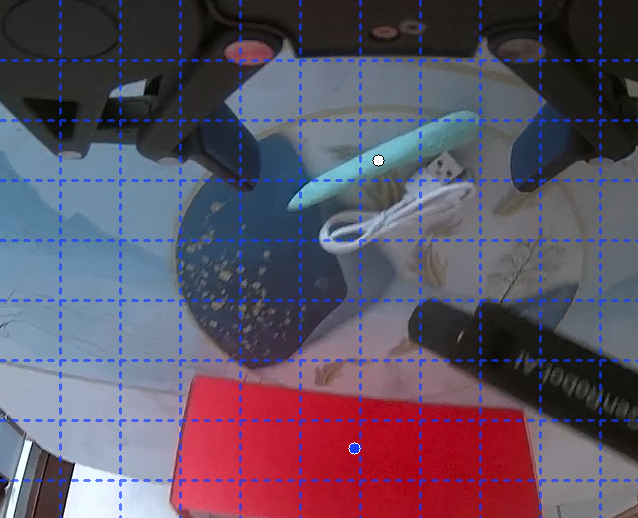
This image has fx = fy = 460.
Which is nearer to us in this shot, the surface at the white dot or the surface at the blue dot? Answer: Going with the surface at the white dot.
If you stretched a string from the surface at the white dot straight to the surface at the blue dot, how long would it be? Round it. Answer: approx 0.21 m
